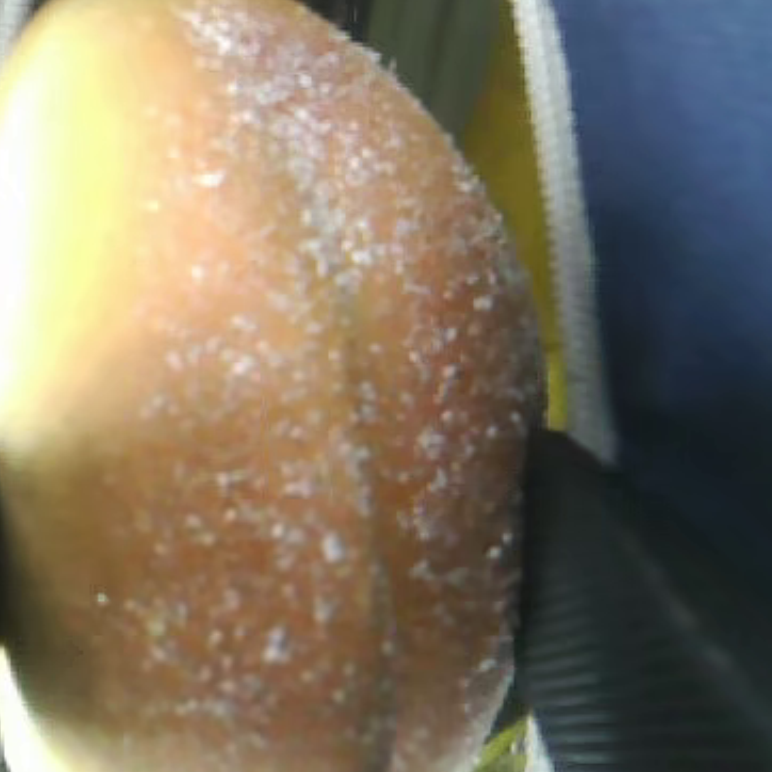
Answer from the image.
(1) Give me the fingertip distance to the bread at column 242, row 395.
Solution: 3.0 centimetres
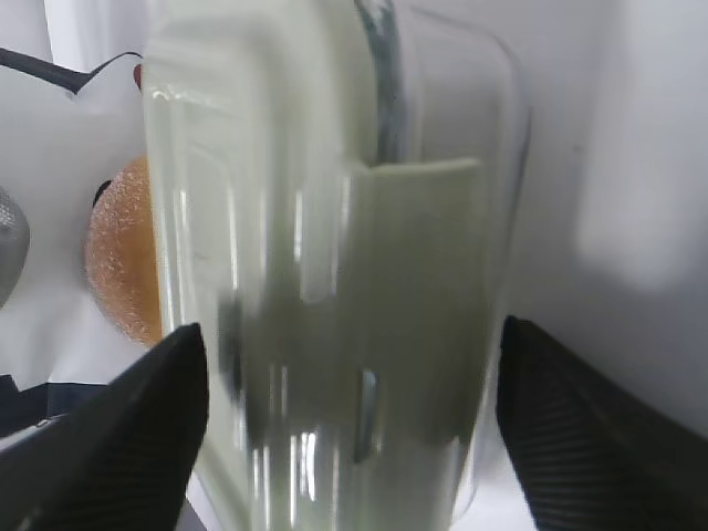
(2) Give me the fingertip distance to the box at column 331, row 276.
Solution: 4.5 centimetres
